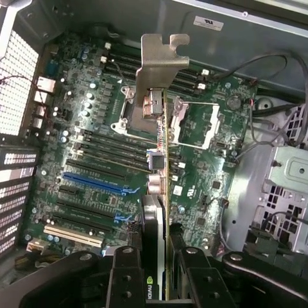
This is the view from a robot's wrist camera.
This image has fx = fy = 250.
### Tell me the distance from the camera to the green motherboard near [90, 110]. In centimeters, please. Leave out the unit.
36.7

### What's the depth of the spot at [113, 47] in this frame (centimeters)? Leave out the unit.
36.5

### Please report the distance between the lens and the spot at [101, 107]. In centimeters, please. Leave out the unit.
36.5

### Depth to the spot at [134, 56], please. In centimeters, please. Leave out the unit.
37.0

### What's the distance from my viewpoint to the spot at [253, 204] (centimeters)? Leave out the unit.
39.6

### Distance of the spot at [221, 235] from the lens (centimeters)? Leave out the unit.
33.4

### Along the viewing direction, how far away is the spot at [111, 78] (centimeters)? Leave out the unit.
36.9

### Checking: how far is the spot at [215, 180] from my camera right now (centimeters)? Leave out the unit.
37.8

